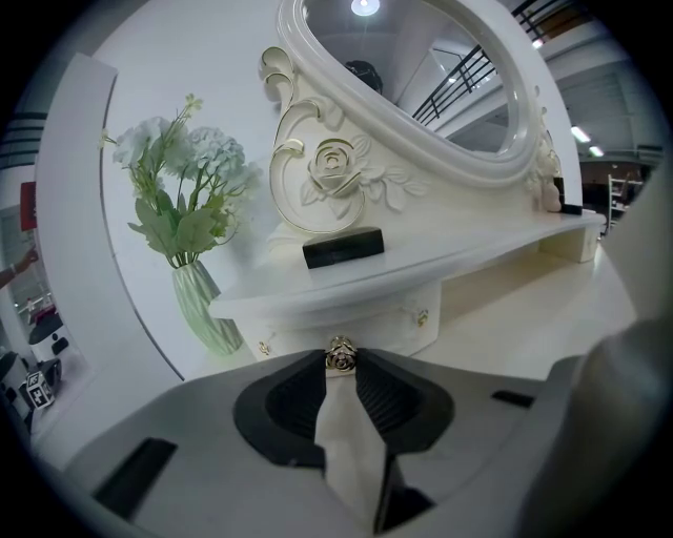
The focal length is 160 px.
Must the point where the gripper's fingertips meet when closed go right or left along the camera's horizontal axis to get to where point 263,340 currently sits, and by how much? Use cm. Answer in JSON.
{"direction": "left", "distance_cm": 7.1}

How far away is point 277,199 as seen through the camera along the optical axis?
18.6 cm

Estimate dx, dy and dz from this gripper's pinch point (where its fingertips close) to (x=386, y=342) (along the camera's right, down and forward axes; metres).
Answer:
(0.032, 0.008, 0.014)

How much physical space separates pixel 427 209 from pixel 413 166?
0.061 metres

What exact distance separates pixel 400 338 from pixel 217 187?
0.221 m

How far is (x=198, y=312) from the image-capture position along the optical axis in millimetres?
139

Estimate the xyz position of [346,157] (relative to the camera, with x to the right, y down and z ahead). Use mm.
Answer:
(8, -128, 157)

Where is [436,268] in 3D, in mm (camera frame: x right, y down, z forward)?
(57, -1, 84)

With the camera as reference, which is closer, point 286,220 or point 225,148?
point 225,148

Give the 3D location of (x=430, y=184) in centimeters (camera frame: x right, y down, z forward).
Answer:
(12.5, -11.7, 18.4)

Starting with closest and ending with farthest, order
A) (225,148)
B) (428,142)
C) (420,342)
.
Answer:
1. (225,148)
2. (420,342)
3. (428,142)

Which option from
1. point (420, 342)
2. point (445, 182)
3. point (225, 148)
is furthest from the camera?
point (445, 182)

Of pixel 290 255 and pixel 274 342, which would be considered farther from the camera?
pixel 290 255

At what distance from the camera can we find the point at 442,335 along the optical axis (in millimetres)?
135

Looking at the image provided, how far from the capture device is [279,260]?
8.37 inches

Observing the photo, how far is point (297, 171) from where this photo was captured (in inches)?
7.01

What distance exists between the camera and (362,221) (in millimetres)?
198

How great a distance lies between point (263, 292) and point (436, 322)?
0.147 meters

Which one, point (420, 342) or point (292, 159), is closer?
point (420, 342)

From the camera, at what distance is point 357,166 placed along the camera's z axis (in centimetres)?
17.2

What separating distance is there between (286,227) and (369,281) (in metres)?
0.155

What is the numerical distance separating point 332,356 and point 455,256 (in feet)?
0.344

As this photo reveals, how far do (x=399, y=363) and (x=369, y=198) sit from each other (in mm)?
183

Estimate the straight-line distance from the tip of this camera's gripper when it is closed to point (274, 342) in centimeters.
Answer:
6.2

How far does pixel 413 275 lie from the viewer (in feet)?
0.275

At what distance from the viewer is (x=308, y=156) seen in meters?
0.173

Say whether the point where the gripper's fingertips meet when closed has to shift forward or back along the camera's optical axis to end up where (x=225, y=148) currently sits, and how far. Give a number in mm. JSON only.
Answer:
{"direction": "back", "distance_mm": 19}
